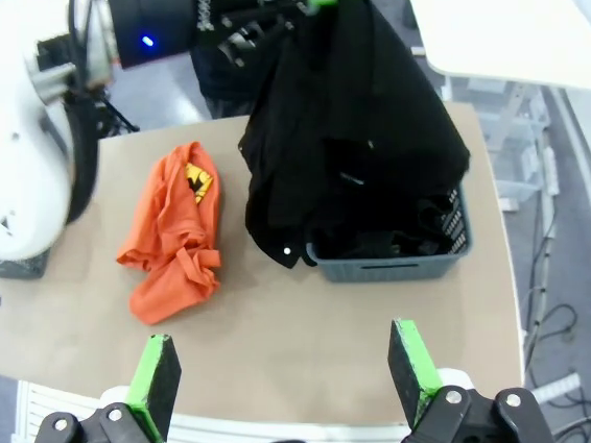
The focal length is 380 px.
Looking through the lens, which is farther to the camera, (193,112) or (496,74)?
(193,112)

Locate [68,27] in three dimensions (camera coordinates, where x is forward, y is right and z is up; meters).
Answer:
(0.161, -0.123, 0.107)

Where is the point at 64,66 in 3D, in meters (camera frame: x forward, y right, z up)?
(0.177, -0.132, 0.091)

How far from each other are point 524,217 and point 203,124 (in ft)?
4.644

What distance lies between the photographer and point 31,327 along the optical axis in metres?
0.664

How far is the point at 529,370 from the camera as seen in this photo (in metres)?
1.211

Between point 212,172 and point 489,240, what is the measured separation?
1.674 ft

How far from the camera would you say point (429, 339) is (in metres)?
0.541

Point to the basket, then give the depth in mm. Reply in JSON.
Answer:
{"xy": [394, 265], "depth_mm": 505}

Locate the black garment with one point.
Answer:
[354, 146]

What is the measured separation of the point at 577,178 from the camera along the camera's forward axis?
1.510 m

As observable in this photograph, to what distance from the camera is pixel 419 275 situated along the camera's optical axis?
0.564 metres

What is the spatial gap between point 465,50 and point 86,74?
2.899 ft

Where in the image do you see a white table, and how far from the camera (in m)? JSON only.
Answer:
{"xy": [511, 28], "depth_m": 0.834}

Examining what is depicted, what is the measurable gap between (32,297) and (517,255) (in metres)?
1.697

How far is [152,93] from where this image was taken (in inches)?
86.75

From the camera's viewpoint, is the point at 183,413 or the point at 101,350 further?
the point at 101,350

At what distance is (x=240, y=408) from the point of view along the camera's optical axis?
54.1 centimetres

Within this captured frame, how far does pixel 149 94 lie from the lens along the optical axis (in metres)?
2.202

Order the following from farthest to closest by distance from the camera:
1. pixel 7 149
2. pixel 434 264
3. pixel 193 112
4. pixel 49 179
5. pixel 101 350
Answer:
pixel 193 112 > pixel 101 350 > pixel 434 264 > pixel 49 179 > pixel 7 149
